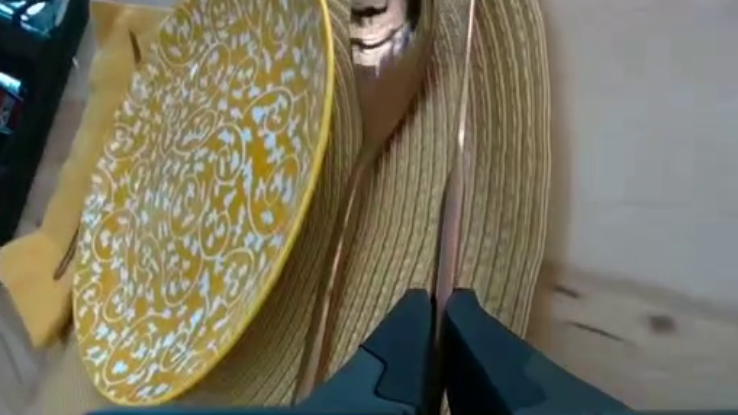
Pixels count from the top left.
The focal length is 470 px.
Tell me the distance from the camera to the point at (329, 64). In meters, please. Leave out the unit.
0.159
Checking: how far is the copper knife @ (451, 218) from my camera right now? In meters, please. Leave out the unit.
0.131
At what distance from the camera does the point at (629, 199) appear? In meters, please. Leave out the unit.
0.102
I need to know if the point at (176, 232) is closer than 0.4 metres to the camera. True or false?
True
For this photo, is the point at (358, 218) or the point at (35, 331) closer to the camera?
point at (358, 218)
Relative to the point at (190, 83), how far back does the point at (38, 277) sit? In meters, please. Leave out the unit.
0.093
